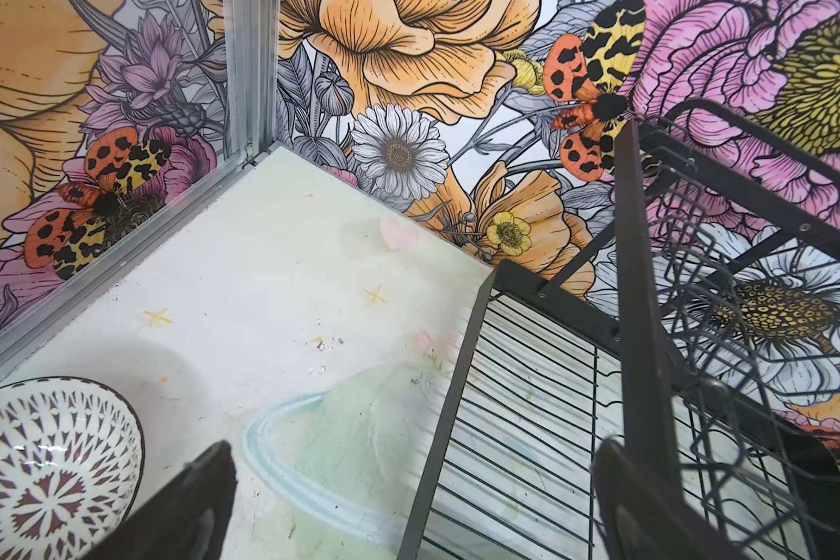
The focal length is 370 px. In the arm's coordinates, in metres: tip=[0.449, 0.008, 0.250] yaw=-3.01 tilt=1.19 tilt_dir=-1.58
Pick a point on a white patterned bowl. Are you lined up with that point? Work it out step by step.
White patterned bowl: pixel (25, 470)
Where the gripper would land if lowered vertically: (306, 546)
Offset right in the image ≈ -0.179 m
Offset up in the image ≈ 0.033 m
Image right, in the arm's axes = (cos(yaw), sin(yaw)) = (cos(-3.01), sin(-3.01)) = (-0.991, -0.131)
Image up, in the arm's axes = (-sin(yaw), cos(yaw)) = (0.131, -0.991)
Move = offset right · image right + offset up · image up = -0.179 · (-0.991, -0.131) + 0.033 · (0.131, -0.991) = (0.182, -0.009) m
Target = tip + move = (0.449, 0.008) + (0.182, -0.009) = (0.631, -0.001) m
Distance to move = √(0.182² + (-0.009)²) = 0.182 m
Lined up (within 0.02 m)? 0.182 ≥ 0.02, so no
